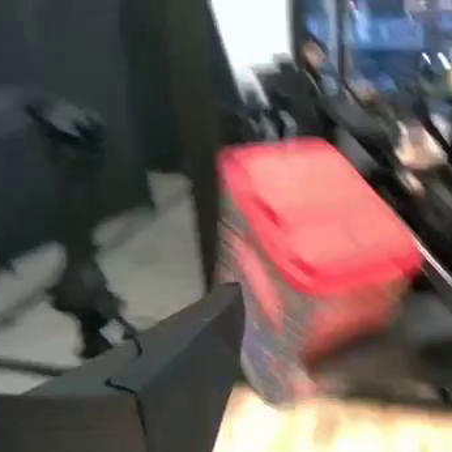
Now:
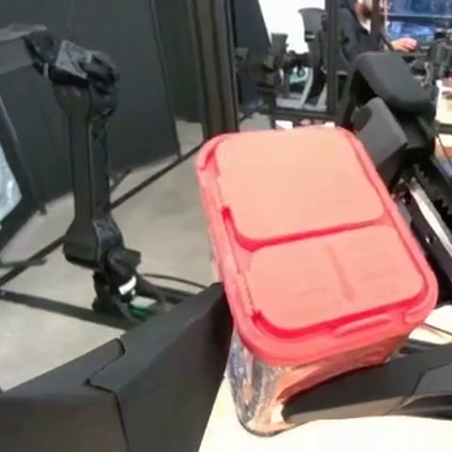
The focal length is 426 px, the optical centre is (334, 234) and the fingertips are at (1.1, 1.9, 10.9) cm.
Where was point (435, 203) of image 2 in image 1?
[400, 212]
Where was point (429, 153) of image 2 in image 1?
[392, 174]
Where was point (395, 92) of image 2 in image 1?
[360, 127]
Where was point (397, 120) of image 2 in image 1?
[363, 153]
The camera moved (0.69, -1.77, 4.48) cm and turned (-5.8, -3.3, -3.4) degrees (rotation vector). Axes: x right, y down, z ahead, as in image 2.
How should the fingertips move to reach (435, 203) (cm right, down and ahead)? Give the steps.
Match in image 1: (400, 212)
Lens distortion: small
With the camera's turn undone = (400, 212) rotated by (5.8, 3.3, 3.4) degrees = (429, 173)
Parallax in y = 173 - 203 = -30 px
Pixels from centre = 173 - 234 = -61 px
Depth = (focal length * move down - pixels from centre * move ahead) / parallax = (426 * (-1.77) - (-61) * 4.48) / (-30) = (-754.02 - (-273.28)) / (-30) = -480.74 / (-30) = 16.0 cm
Right of the camera = (x - centre x) * depth / focal length = (435 - 334) * 16.0 / 426 = 3.8 cm
Down from the camera = (y - centre y) * depth / focal length = (203 - 234) * 16.0 / 426 = -1.2 cm
From the fingertips = (right, down, depth) - fingertips = (3.8, -1.2, 16.0) - (1.1, 1.9, 10.9) = (2.7, -3.1, 5.1) cm
If I closed now, would that point be between the fingertips? no
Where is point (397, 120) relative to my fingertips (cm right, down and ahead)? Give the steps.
Match in image 1: (363, 153)
Lens distortion: small
With the camera's turn undone = (363, 153) rotated by (5.8, 3.3, 3.4) degrees = (395, 109)
Parallax in y = 109 - 120 = -11 px
Pixels from centre = 109 - 234 = -125 px
Depth = (focal length * move down - pixels from centre * move ahead) / parallax = (426 * (-1.77) - (-125) * 4.48) / (-11) = (-754.02 - (-560)) / (-11) = -194.02 / (-11) = 17.6 cm
Right of the camera = (x - centre x) * depth / focal length = (397 - 334) * 17.6 / 426 = 2.6 cm
Down from the camera = (y - centre y) * depth / focal length = (120 - 234) * 17.6 / 426 = -4.7 cm
From the fingertips = (right, down, depth) - fingertips = (2.6, -4.7, 17.6) - (1.1, 1.9, 10.9) = (1.5, -6.6, 6.7) cm
If I closed now, would that point be between the fingertips? no
